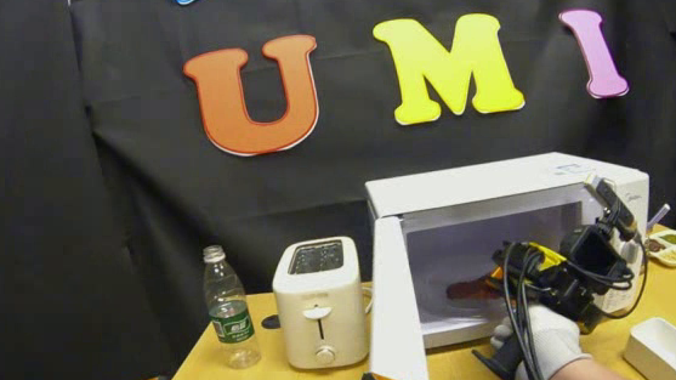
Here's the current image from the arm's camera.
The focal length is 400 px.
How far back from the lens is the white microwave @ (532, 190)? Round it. 18 inches
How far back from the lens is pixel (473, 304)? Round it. 21 inches
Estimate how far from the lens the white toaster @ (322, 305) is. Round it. 19 inches
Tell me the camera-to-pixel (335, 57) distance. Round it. 33 inches
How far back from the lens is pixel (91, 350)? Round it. 25 inches
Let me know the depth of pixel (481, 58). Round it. 34 inches
